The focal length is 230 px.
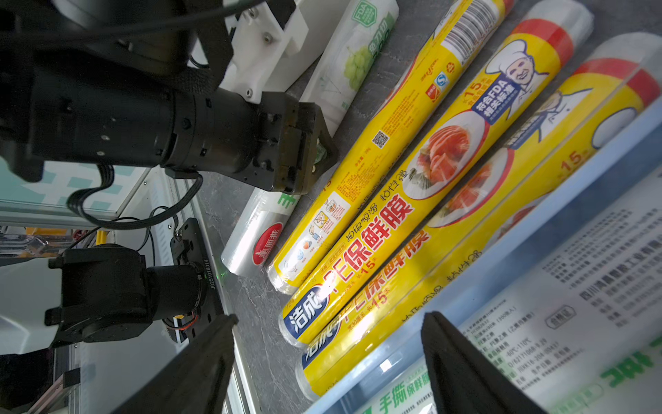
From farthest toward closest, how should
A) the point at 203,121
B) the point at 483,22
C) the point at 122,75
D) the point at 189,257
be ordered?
the point at 189,257
the point at 483,22
the point at 203,121
the point at 122,75

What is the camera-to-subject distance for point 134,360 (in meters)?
0.407

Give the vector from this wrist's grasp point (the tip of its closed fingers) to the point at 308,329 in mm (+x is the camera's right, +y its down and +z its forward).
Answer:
(-16, 54, 108)

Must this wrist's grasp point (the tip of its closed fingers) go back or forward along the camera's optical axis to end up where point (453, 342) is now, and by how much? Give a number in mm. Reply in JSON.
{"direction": "back", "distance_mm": 23}

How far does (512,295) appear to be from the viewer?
0.126m

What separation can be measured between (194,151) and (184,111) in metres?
0.023

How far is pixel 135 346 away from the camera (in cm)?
41.2

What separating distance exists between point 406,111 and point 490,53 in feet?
0.282

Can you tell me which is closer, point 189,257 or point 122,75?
point 122,75

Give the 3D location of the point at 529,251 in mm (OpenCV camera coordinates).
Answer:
(111, 26, 126)

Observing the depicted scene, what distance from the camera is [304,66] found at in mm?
296

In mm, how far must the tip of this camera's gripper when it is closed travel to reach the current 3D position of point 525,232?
95

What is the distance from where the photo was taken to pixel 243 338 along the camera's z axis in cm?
28.4

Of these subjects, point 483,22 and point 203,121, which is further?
point 483,22

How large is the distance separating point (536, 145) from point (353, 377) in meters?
0.166

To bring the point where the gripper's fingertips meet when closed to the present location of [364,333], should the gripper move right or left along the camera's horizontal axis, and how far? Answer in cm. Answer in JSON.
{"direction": "right", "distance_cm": 2.8}

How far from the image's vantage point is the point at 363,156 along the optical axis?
0.197 meters

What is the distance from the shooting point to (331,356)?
0.179 metres

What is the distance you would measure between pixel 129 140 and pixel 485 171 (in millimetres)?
209

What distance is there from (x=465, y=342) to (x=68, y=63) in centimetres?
18.2

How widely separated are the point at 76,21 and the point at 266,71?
10.8 centimetres

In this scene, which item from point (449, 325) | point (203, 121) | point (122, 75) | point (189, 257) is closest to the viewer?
point (449, 325)

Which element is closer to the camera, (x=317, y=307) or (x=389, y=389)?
(x=389, y=389)

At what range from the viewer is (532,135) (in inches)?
5.52

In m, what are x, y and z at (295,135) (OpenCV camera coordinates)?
(-0.023, -0.046, 0.173)

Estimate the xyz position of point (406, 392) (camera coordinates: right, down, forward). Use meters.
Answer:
(0.050, 0.111, 0.145)

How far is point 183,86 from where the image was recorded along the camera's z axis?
0.434 feet
